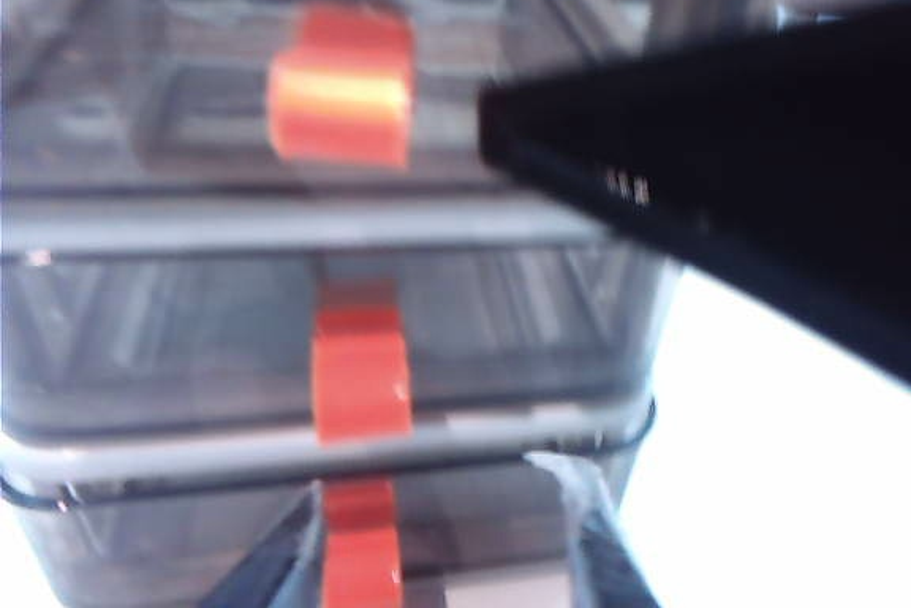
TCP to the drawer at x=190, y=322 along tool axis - 3.7 cm.
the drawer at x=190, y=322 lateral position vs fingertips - 4.9 cm left.
